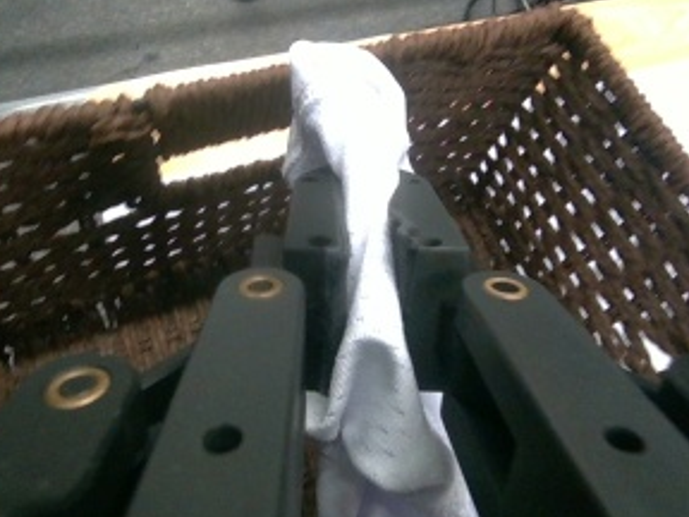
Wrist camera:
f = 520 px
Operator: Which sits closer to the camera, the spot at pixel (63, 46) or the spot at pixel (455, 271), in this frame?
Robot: spot at pixel (455, 271)
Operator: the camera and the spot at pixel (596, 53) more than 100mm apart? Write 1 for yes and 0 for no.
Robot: 1
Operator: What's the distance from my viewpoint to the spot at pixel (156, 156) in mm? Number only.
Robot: 171
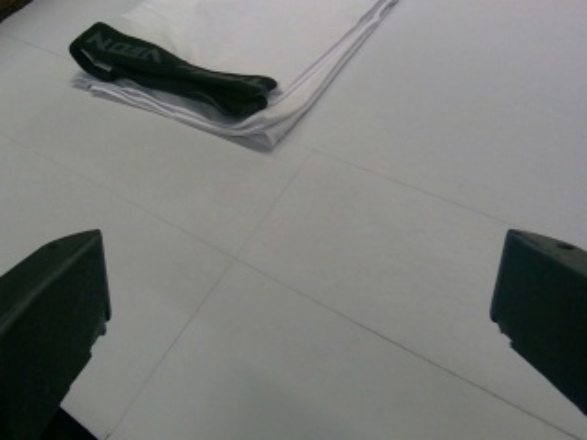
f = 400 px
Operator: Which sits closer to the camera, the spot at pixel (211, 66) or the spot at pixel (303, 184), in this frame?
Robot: spot at pixel (303, 184)
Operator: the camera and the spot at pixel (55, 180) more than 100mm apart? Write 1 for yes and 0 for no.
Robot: 1
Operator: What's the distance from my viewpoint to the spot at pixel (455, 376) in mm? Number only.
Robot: 187
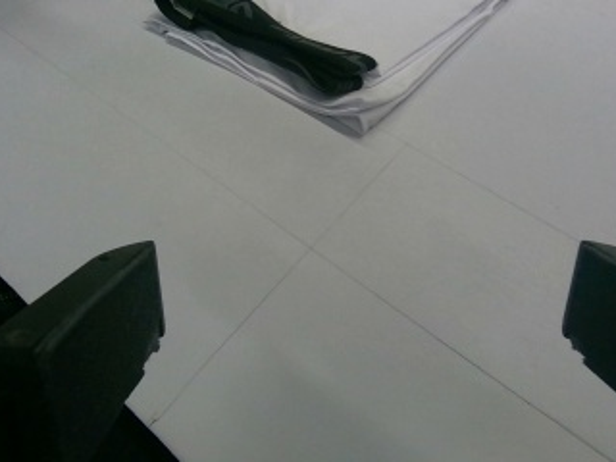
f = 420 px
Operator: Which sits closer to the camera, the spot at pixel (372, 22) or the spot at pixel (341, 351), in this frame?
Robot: spot at pixel (341, 351)
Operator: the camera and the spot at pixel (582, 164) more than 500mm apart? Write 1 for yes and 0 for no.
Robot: 0
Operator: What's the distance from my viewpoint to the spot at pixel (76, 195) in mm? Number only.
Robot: 237
